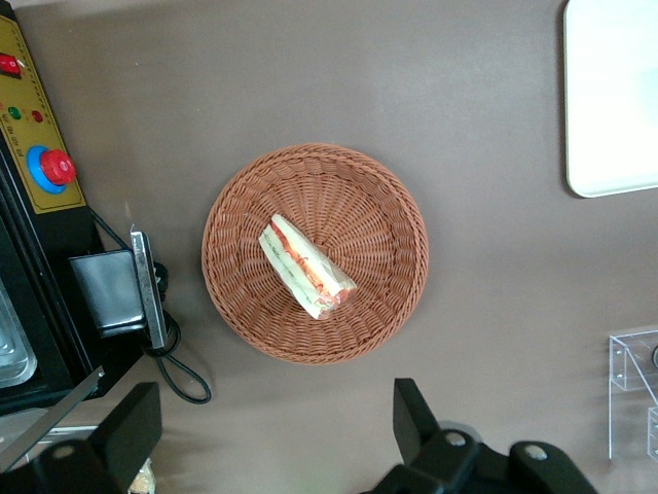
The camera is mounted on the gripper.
Query: Depth reading at the spot at pixel x=488, y=39, in cm?
Result: About 50.8 cm from the camera.
Query: Range to the spot at pixel x=567, y=341, in cm?
Result: 60.3 cm.
Query: What distance separates the spot at pixel x=144, y=379 from the spot at pixel x=251, y=182, in cm?
Result: It's about 35.6 cm.
Query: distance from camera to the spot at pixel x=144, y=379, in cm?
Result: Around 61.1 cm.
Query: Tell me the distance from the camera to the spot at pixel x=251, y=182. In cm, please.
Result: Estimated at 50.5 cm.
